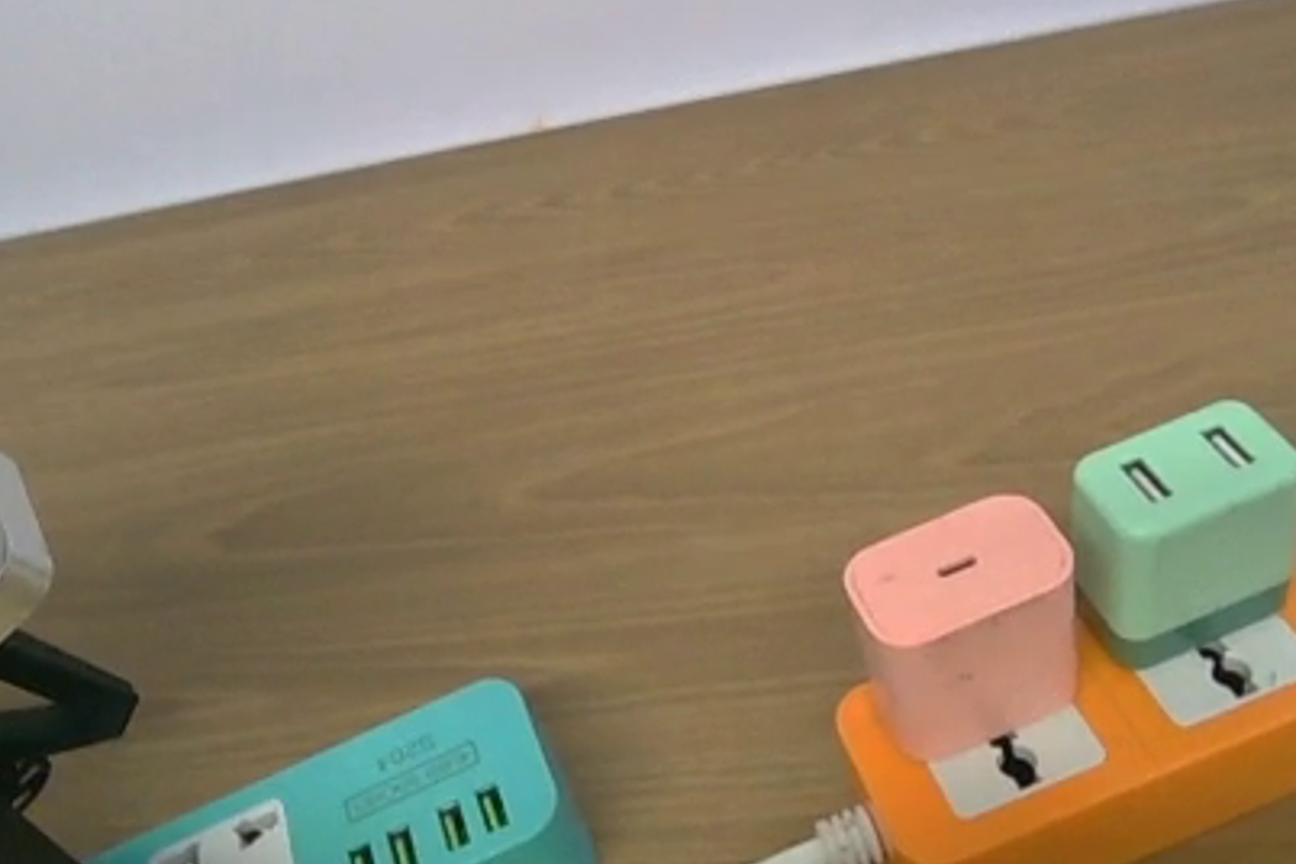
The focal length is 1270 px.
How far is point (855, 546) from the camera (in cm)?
35.2
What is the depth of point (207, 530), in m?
0.420
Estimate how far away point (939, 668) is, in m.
0.243
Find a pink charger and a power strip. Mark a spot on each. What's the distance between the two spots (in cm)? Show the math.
Pink charger: at (965, 598), depth ≈ 24.1 cm
Power strip: at (407, 846), depth ≈ 28.1 cm
Gap across the image ≈ 12.9 cm
Depth gap = 28.1 − 24.1 = 4.0 cm
Straight-line distance = √(gap across the image² + depth gap²) = √(12.9² + 4.0²) = 13.5 cm
